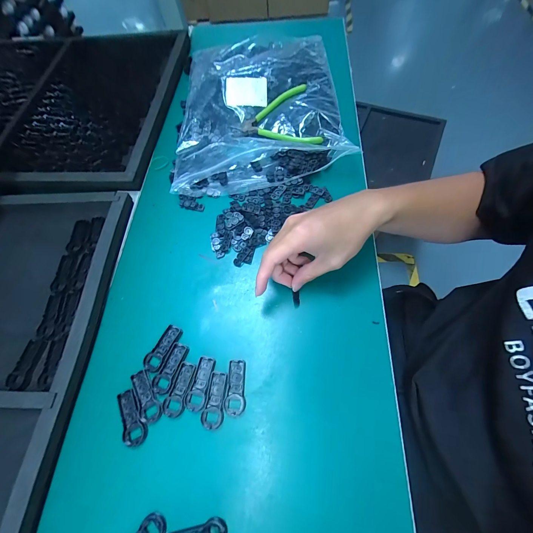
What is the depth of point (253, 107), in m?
0.451
